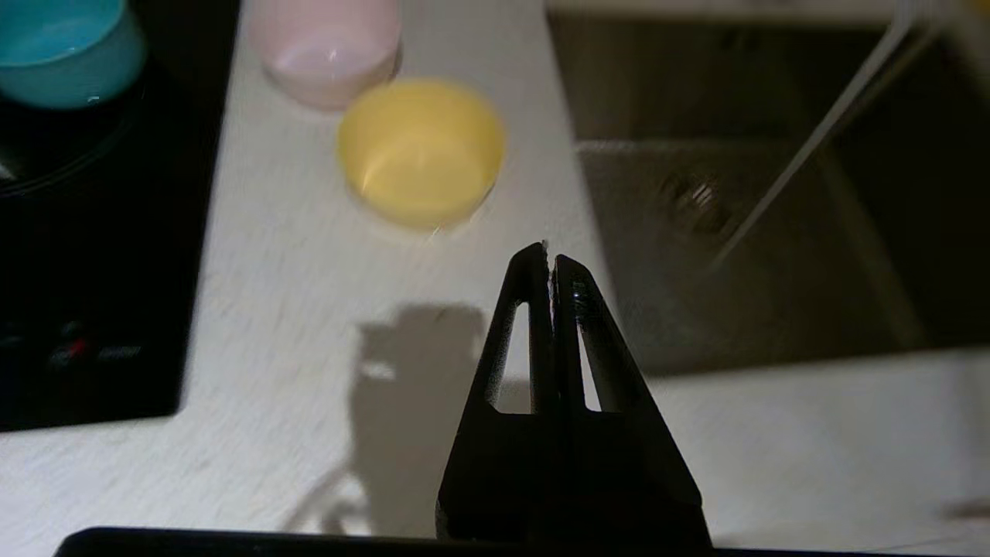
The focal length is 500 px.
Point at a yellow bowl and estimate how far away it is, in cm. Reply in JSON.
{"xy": [421, 150], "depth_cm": 40.1}
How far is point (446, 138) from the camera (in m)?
0.40
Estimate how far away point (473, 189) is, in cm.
38.7
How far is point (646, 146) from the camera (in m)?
0.72
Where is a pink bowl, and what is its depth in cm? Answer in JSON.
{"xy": [326, 46], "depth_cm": 44.1}
